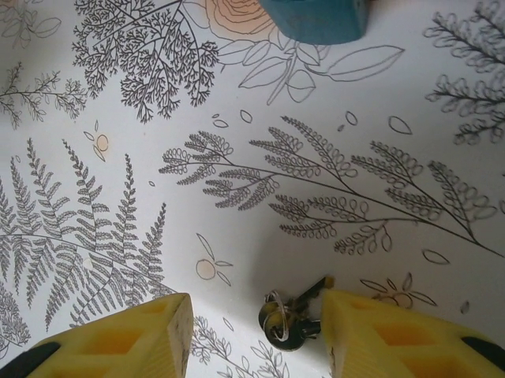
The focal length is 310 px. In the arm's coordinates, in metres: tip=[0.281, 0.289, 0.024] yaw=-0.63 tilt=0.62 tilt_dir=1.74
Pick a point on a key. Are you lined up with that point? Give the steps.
Key: at (287, 314)
Going straight down, the gripper lands at: (273, 294)
Error right in the picture ≈ 0.005 m
Error up in the picture ≈ -0.005 m
Picture right, in the arm's axes = (cos(yaw), sin(yaw)) = (cos(-0.63), sin(-0.63)) = (0.808, -0.589)
Picture up, in the arm's axes = (-sin(yaw), cos(yaw)) = (0.589, 0.808)
Move = error right × picture right + error up × picture up = 0.005 × (0.808, -0.589) + (-0.005) × (0.589, 0.808) = (0.001, -0.007) m
Target = tip + move = (0.281, 0.289) + (0.001, -0.007) = (0.282, 0.282) m
Distance to move = √(0.001² + (-0.007)²) = 0.007 m
Lined up (within 0.02 m)? 0.007 < 0.02, so yes
